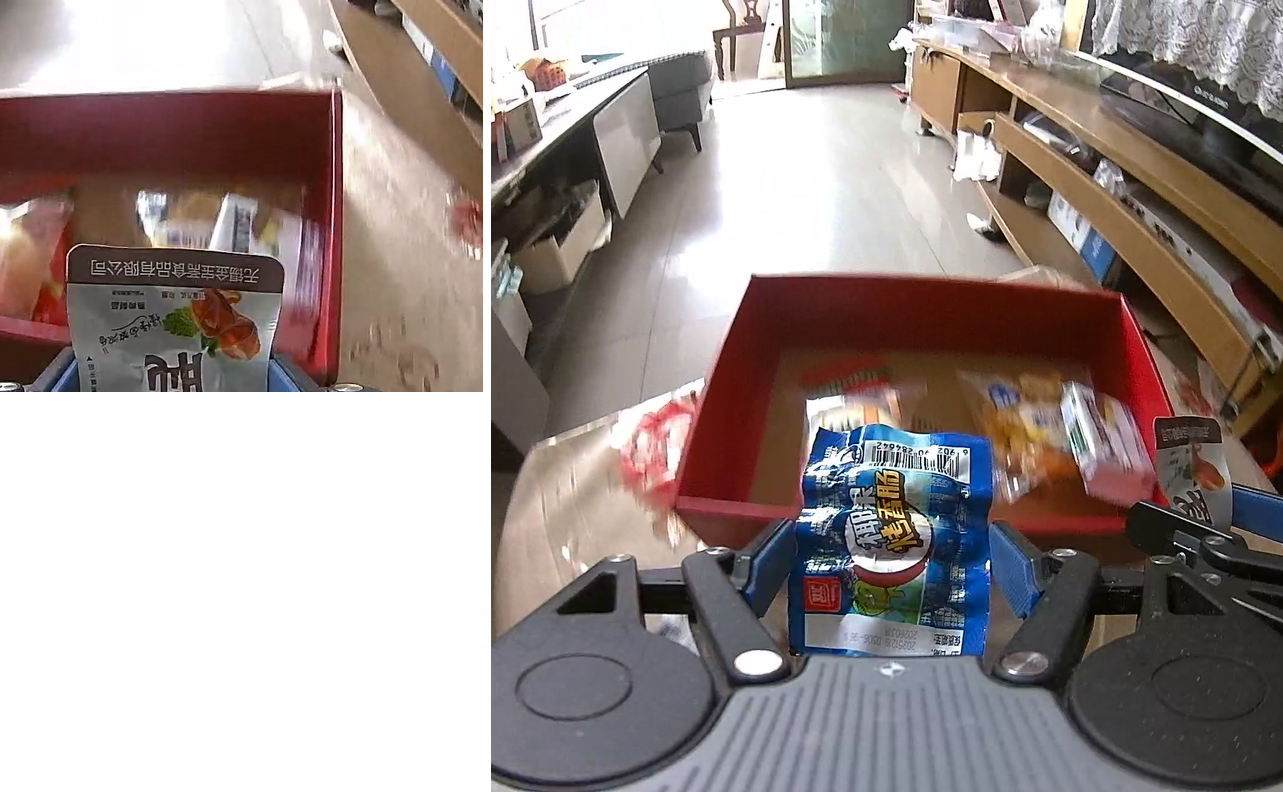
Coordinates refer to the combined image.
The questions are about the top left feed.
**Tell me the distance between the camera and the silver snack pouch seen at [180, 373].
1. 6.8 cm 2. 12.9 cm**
2

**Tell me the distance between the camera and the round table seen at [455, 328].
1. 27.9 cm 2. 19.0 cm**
1

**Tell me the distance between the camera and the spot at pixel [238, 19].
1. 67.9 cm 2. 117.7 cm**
2

